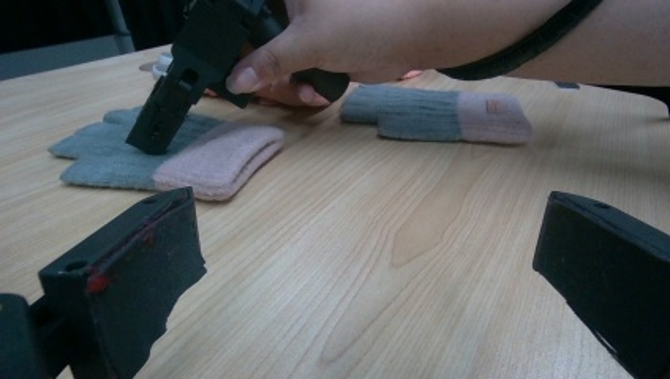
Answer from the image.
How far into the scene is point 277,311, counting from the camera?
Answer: 147 mm
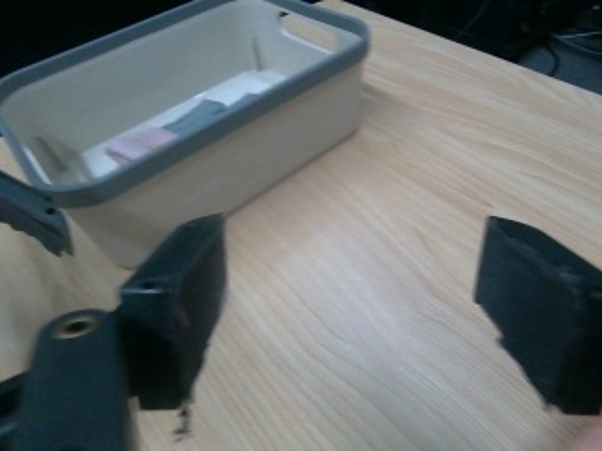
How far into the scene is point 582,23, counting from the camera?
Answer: 1630 mm
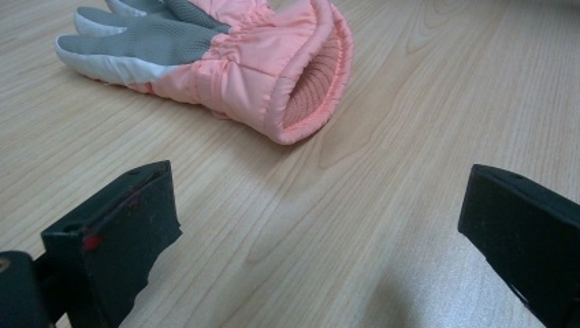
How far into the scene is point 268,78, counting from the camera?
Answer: 135 mm
